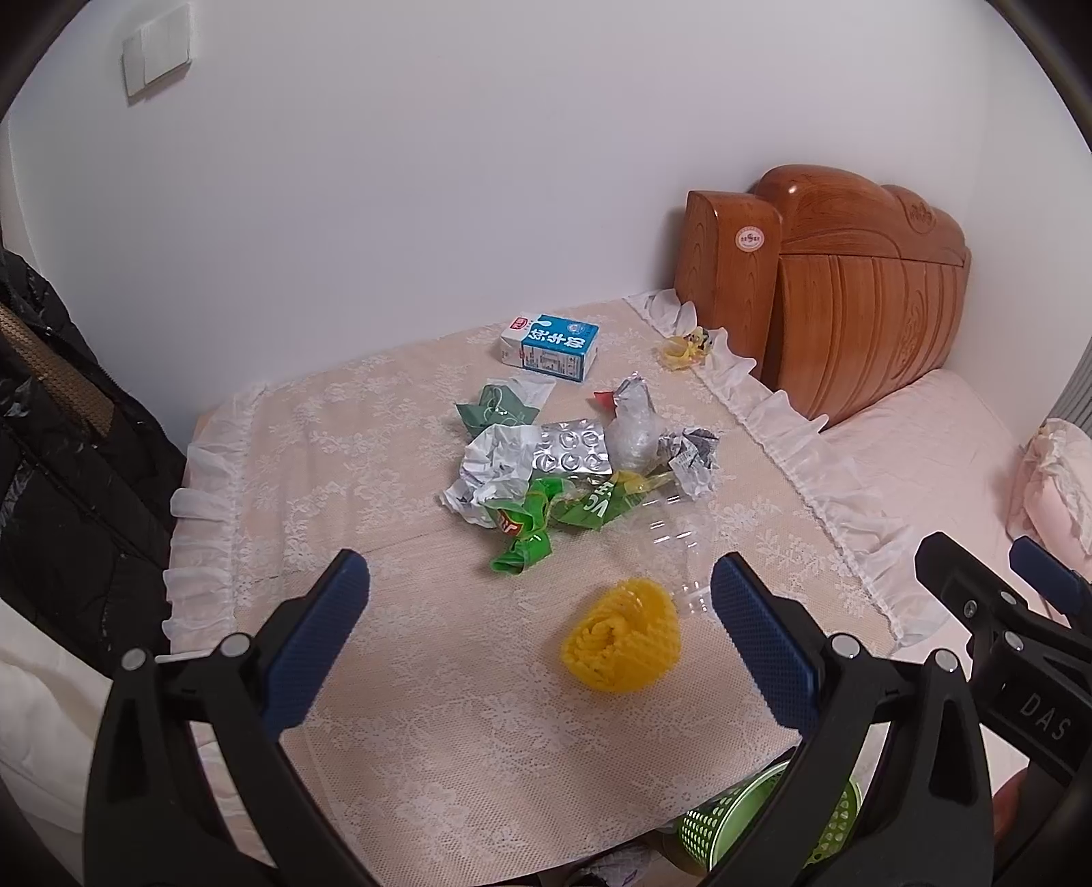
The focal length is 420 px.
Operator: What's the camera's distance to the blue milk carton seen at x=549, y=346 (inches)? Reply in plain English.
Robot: From the lens, the blue milk carton seen at x=549, y=346 is about 18.3 in away.
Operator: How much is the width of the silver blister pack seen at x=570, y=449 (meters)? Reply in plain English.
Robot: The silver blister pack seen at x=570, y=449 has a width of 0.064 m.
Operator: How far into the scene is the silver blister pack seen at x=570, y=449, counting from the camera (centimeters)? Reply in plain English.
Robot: Seen from the camera, the silver blister pack seen at x=570, y=449 lies at a depth of 37.9 cm.
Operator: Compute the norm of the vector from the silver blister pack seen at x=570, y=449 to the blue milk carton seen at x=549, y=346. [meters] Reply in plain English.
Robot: The real-world distance between the silver blister pack seen at x=570, y=449 and the blue milk carton seen at x=549, y=346 is approximately 0.146 m.
